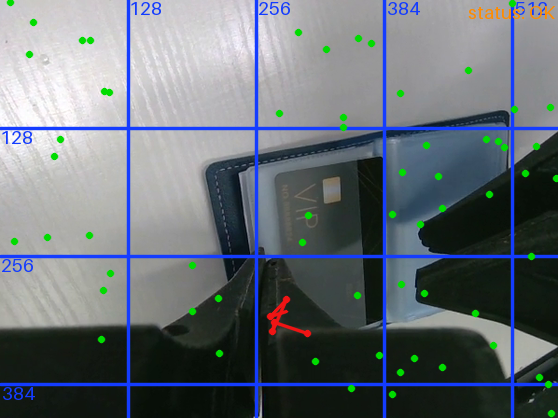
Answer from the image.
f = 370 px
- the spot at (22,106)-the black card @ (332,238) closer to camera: the spot at (22,106)
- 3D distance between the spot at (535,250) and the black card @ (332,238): 7.8cm
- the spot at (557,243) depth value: 9.8cm
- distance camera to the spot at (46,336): 3.3cm
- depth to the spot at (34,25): 12.0cm
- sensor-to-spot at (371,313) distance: 18.0cm
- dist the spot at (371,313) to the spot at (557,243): 9.7cm
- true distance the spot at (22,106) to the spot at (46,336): 12.1cm
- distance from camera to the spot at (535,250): 10.2cm
